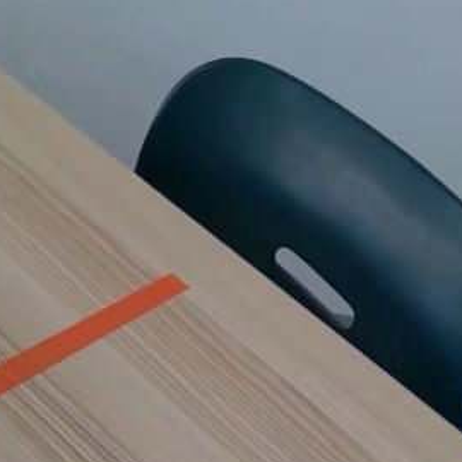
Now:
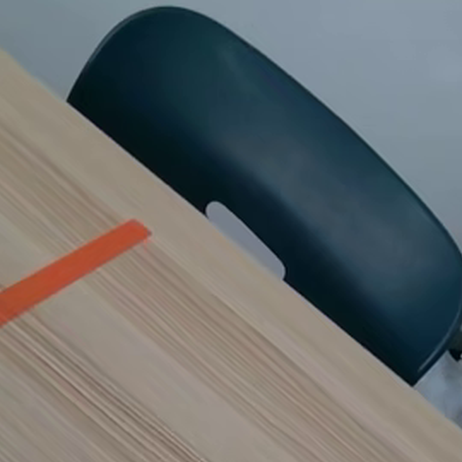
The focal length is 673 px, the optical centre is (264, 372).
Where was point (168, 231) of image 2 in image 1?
[206, 283]
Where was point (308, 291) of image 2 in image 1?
[377, 335]
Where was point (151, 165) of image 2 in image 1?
[217, 214]
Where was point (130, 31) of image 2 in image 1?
[193, 85]
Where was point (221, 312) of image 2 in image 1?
[252, 366]
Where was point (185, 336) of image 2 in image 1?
[207, 393]
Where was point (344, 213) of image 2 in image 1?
[409, 252]
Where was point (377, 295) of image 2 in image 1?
[445, 340]
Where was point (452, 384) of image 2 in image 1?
out of view
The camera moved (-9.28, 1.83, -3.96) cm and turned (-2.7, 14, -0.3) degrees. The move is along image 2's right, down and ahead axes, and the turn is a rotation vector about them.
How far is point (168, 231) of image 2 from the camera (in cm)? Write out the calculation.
In image 1: (206, 283)
Lens distortion: small
With the camera's turn undone = (206, 283) rotated by (2.7, -14, 0.3) degrees = (33, 244)
Shift in x = 33 − 168 = -135 px
Pixels from centre = 33 − 264 = -231 px
Depth = (focal length × move right − pixels from centre × move ahead) ÷ shift = (673 × (-9.28) − (-231) × (-3.96)) ÷ (-135) = (-6245.44 − 914.76) ÷ (-135) = -7160.2 ÷ (-135) = 53.0 cm
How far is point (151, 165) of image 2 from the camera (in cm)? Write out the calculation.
In image 1: (217, 214)
Lens distortion: small
With the camera's turn undone = (217, 214) rotated by (2.7, -14, 0.3) degrees = (45, 171)
Shift in x = 45 − 151 = -106 px
Pixels from centre = 45 − 264 = -219 px
Depth = (focal length × move right − pixels from centre × move ahead) ÷ shift = (673 × (-9.28) − (-219) × (-3.96)) ÷ (-106) = (-6245.44 − 867.24) ÷ (-106) = -7112.68 ÷ (-106) = 67.1 cm
